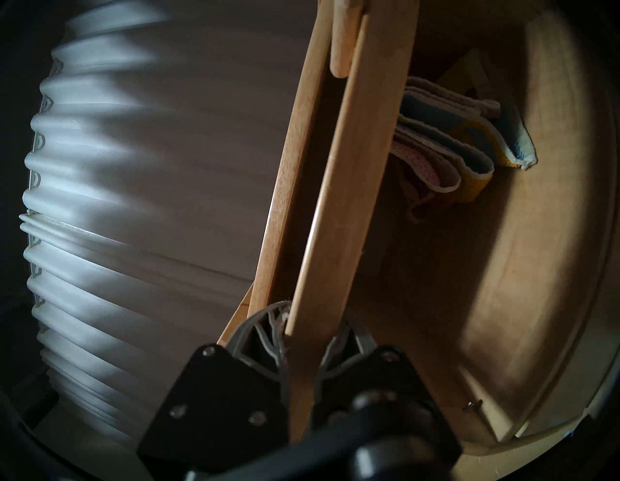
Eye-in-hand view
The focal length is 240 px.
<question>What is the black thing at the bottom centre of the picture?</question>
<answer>It's a robotic gripper with two flexible-looking fingers.</answer>
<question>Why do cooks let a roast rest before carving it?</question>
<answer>Resting helps the meat hold on to its juices when it's cut.</answer>
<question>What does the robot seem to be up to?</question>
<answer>Opening or closing a wooden drawer</answer>
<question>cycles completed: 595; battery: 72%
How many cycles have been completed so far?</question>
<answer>595 cycles have been completed so far.</answer>
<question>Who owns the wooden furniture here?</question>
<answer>I can't tell from the photo who owns it.</answer>
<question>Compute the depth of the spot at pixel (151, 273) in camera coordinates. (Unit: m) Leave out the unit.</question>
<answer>1.108</answer>
